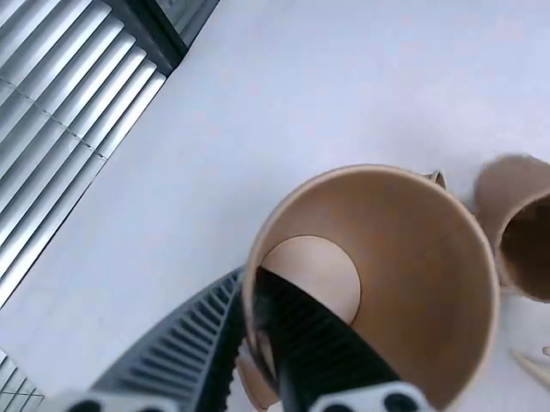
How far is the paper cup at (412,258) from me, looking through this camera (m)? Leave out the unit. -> 0.164
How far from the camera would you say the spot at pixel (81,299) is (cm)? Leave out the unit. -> 40.5
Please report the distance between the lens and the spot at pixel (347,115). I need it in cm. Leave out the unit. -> 39.2
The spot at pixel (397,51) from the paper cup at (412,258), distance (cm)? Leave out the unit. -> 31.2
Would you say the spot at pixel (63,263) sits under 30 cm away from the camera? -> no
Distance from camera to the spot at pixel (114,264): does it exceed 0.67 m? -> no
